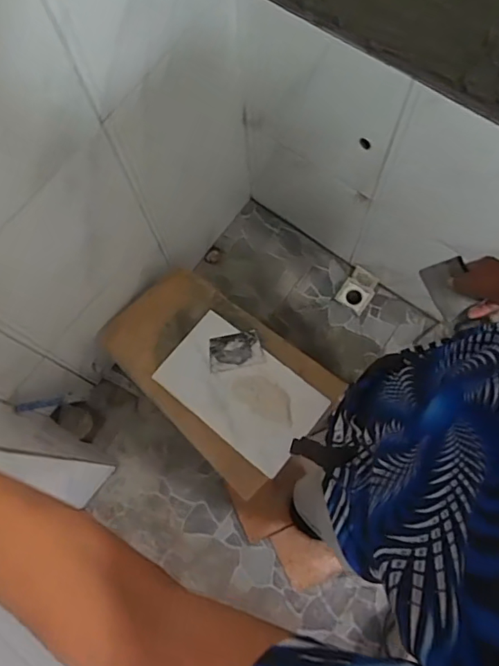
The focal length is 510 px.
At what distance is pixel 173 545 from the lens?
1326 millimetres

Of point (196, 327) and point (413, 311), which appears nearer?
point (196, 327)

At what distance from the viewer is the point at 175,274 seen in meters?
1.311

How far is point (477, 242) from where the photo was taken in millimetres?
1143

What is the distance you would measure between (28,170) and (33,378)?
570 millimetres

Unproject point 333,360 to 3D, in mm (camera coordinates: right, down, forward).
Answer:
(247, 81, 1495)

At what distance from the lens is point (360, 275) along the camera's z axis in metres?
1.555

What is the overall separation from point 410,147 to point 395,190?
0.148m

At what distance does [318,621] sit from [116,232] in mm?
1053

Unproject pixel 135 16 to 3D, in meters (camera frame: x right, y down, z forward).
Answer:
(-0.216, -0.596, 0.968)

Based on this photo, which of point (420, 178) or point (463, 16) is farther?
point (420, 178)

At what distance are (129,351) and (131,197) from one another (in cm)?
38.8

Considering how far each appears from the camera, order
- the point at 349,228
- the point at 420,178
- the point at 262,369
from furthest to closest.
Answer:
the point at 349,228
the point at 262,369
the point at 420,178

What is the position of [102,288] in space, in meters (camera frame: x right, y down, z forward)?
(-0.341, -0.103, 1.190)

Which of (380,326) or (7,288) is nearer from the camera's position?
(7,288)

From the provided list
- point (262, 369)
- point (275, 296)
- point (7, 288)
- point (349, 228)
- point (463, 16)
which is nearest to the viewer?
point (463, 16)

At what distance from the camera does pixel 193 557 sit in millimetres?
1322

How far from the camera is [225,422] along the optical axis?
3.960 feet

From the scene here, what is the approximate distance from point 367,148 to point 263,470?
2.460ft

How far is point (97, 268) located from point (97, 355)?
0.740 ft

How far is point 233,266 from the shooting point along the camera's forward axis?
1.603 meters

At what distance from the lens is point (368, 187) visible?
1.219m

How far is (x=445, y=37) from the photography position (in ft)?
2.657
